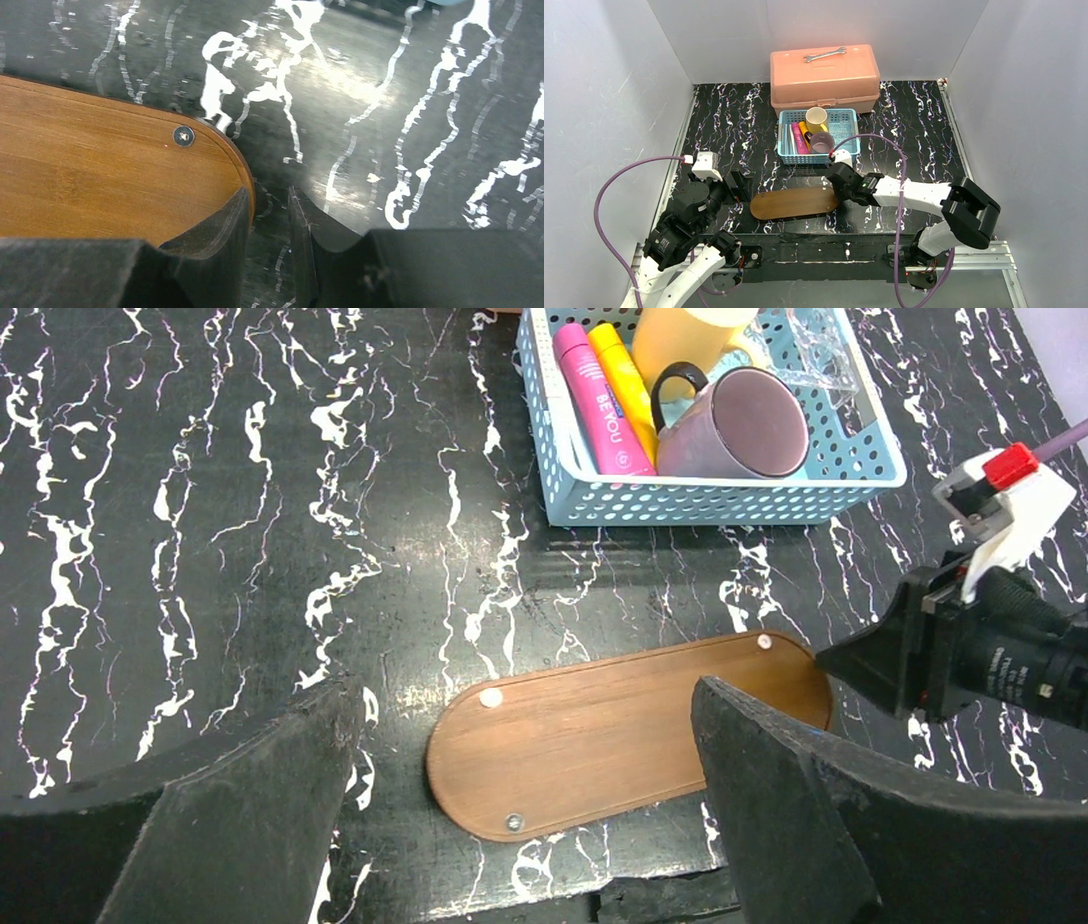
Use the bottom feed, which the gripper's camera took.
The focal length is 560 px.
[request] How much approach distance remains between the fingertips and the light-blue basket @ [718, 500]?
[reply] 25.9 cm more.
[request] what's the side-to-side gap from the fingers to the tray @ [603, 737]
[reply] Around 4.8 cm right.
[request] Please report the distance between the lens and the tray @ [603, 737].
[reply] Around 36.6 cm.
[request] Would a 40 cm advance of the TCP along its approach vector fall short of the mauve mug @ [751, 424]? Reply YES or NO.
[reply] NO
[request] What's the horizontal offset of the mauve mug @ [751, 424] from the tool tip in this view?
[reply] Best guess: 16.3 cm right.
